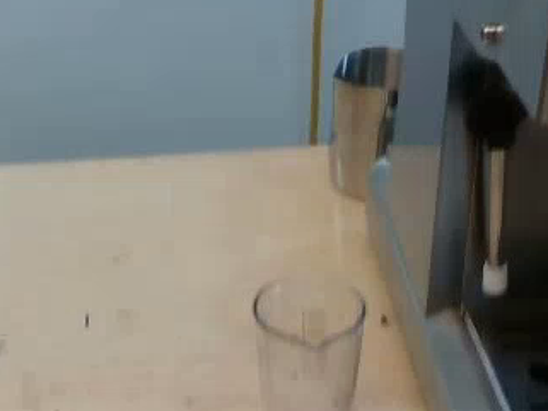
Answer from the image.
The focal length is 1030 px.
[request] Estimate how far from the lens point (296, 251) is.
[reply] 70.3 cm
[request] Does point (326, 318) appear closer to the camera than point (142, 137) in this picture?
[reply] Yes
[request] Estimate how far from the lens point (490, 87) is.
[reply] 48.5 cm
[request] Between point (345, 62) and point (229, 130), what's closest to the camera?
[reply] Point (345, 62)
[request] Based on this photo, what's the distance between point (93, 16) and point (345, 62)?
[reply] 40.4 cm
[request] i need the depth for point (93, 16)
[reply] 107.0 cm
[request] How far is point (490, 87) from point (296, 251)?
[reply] 25.0 cm
